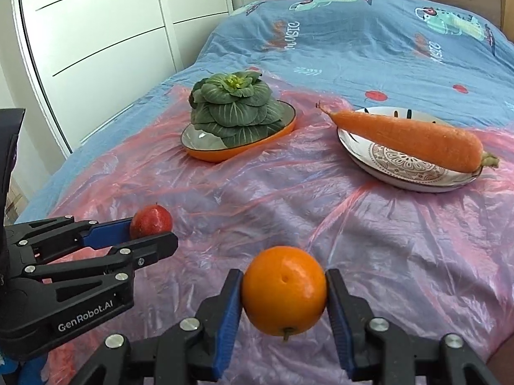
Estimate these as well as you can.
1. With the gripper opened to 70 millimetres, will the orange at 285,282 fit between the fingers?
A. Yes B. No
A.
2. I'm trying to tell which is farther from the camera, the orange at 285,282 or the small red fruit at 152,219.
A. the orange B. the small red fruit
B.
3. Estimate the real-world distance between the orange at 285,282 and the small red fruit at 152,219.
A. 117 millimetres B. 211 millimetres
A.
